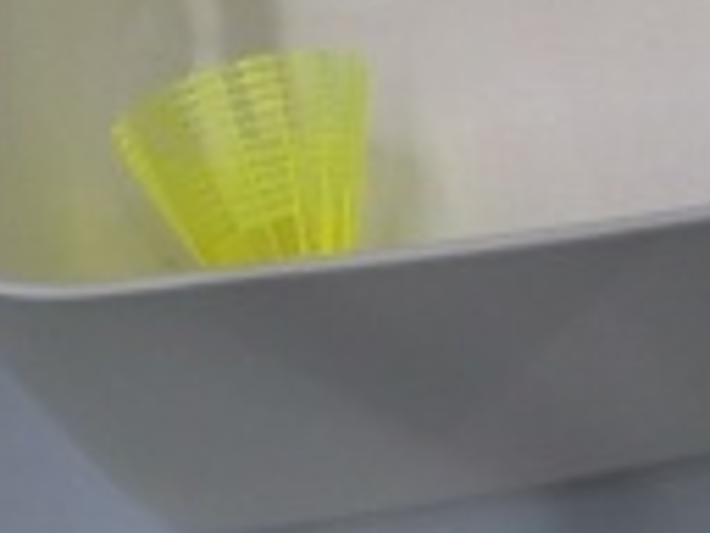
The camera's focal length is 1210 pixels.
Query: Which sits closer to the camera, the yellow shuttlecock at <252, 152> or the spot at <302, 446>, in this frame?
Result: The spot at <302, 446>
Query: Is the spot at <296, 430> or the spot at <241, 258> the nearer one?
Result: The spot at <296, 430>
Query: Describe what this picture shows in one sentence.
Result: A blurry close-up shows a yellow plastic shuttlecock sitting in the corner of a pale grey container, partly hidden by its rim.
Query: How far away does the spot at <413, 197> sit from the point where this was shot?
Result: Roughly 319 mm
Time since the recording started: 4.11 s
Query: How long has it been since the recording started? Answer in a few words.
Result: 4.11 s
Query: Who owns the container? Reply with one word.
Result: Unknown
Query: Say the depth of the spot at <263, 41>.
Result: Roughly 342 mm
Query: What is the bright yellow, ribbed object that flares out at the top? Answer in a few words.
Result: A plastic shuttlecock
